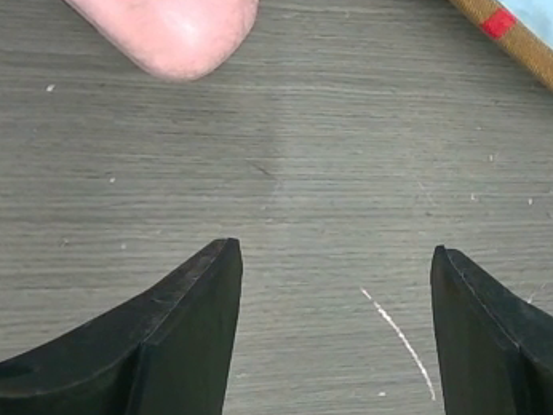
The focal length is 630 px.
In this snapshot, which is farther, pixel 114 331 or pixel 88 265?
pixel 88 265

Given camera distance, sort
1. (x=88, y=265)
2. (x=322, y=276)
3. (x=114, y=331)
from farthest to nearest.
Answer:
(x=322, y=276) → (x=88, y=265) → (x=114, y=331)

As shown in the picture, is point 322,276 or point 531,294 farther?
point 531,294

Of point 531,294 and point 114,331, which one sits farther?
point 531,294

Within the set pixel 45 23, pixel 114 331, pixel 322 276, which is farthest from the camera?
pixel 322 276

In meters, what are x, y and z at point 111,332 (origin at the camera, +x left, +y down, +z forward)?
(0.023, 0.018, 0.092)

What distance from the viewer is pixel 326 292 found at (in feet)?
1.02

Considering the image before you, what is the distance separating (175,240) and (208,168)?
3.6 centimetres

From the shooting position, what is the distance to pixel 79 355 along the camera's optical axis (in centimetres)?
8.3

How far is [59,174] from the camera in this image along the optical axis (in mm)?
276

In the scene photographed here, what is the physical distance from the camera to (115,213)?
28.4 cm

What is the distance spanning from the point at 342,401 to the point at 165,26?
0.20 metres

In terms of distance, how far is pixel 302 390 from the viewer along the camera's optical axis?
319 millimetres

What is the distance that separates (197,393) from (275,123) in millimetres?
193

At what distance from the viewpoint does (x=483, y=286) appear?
109 millimetres

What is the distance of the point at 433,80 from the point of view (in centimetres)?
29.7

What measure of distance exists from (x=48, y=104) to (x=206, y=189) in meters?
0.07

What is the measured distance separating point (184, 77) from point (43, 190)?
0.08 meters

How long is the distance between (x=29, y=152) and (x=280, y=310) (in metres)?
0.13

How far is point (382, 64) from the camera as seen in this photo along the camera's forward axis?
29.1cm

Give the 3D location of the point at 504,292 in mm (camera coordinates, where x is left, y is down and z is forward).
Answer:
(-39, 15, 105)

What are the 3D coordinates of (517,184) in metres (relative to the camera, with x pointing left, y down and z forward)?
(-0.126, -0.012, 0.317)

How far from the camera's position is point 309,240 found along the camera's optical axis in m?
0.30
